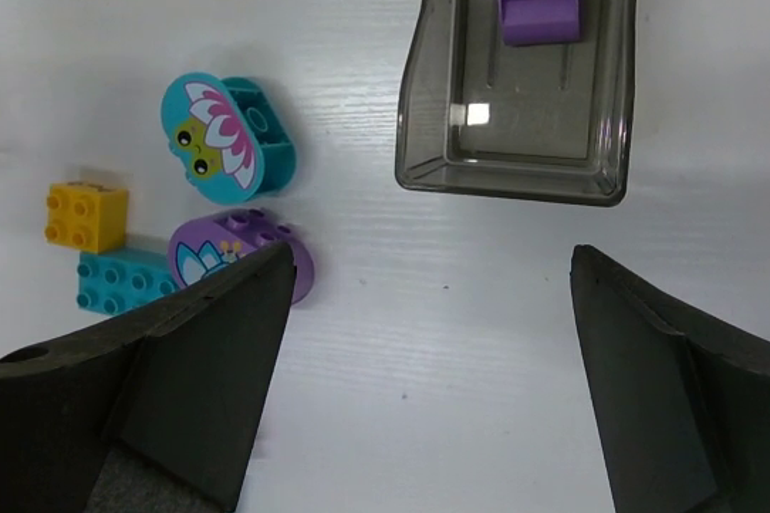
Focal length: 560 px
> Which vertical line of a 3x3 composition grid lies farther from the teal oval lego at (232, 145): right or left?
right
> If fog creeps into the image from the top edge, which of the teal oval lego at (232, 145) or the small teal brick at (121, 280) is swallowed first?
the teal oval lego
> If you stood opposite the camera facing the lens, which side is the small teal brick at (121, 280) on, right or left?
right
